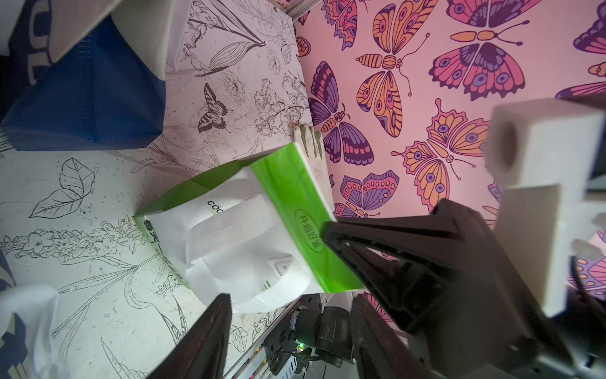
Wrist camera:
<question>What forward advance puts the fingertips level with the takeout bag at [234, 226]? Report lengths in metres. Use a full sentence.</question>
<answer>The approach-axis offset between the TCP and the takeout bag at [234, 226] is 0.069 m.</answer>
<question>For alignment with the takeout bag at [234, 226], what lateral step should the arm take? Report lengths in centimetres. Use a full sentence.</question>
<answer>In the left-right direction, the takeout bag at [234, 226] is displaced from the claw by 4.4 cm to the left.</answer>
